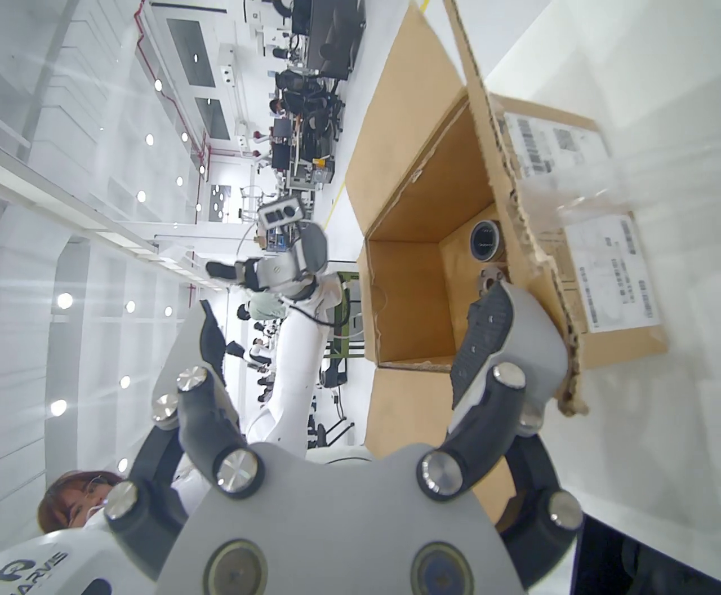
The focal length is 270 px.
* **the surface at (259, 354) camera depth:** 11.0 feet
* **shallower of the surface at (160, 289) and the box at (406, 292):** the box at (406, 292)
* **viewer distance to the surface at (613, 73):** 0.8 feet
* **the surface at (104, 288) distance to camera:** 14.3 feet
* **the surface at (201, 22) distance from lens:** 13.1 feet
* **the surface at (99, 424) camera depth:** 13.1 feet
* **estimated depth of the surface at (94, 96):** 10.9 feet
